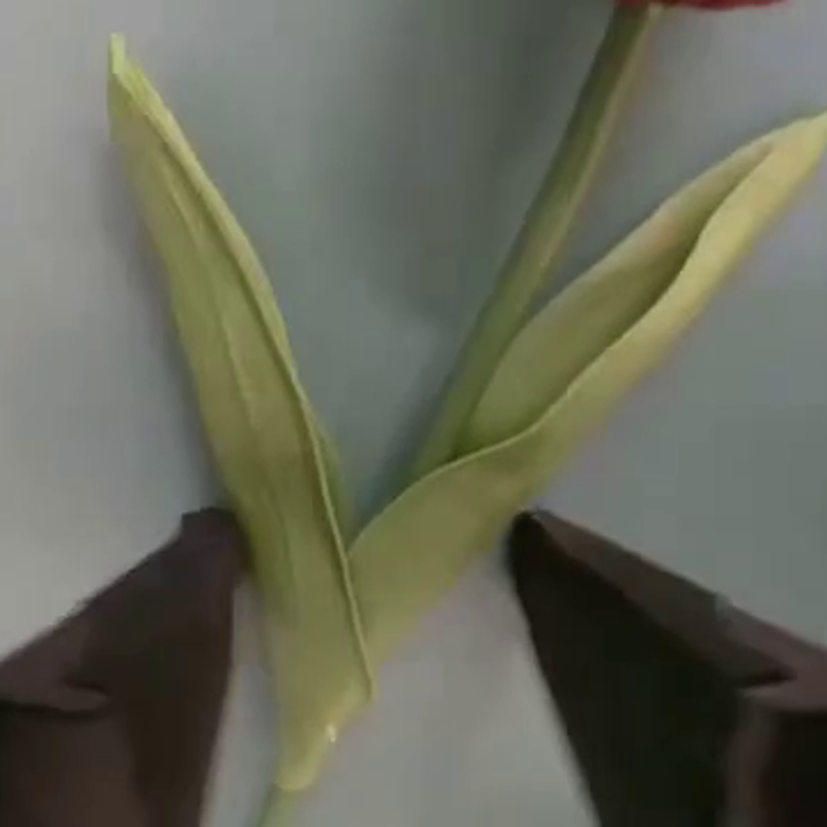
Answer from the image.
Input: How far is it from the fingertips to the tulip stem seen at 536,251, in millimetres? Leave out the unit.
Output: 47
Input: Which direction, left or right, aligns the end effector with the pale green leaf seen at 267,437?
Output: left
